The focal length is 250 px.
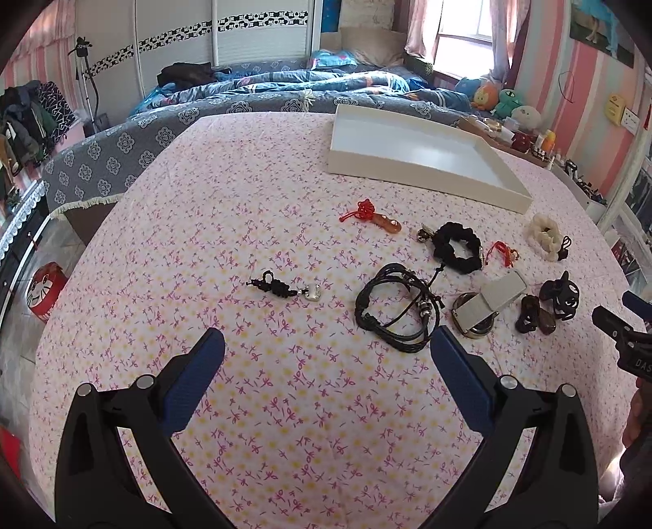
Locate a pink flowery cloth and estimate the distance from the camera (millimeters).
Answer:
(261, 228), 239 millimeters

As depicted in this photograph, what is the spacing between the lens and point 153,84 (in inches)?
69.52

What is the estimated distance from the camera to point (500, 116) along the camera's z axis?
935mm

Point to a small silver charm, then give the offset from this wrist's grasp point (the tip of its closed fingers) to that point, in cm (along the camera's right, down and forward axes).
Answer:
(285, 288), offset (-3.0, -1.3, 5.9)

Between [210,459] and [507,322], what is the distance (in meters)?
0.269

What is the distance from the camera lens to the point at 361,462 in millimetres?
119

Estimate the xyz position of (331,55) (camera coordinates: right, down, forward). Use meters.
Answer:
(0.050, -1.864, 1.750)

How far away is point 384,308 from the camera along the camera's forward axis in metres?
0.194

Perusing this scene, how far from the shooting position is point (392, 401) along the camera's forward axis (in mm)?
147

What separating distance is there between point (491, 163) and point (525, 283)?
0.353 meters

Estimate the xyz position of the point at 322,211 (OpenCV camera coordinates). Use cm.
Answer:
(-0.3, -5.0, 26.1)

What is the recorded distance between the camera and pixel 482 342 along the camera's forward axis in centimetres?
17.7

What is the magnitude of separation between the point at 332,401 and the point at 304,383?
22mm

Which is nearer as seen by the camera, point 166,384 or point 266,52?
point 166,384

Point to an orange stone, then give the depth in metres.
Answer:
(377, 219), 0.254 metres

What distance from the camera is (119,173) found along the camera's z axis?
0.688 meters

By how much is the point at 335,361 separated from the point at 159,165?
0.385m

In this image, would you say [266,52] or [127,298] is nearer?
[127,298]

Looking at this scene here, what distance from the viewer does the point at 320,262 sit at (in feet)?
0.722

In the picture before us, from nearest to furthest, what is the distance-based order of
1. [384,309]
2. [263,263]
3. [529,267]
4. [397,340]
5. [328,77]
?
[397,340] → [384,309] → [263,263] → [529,267] → [328,77]
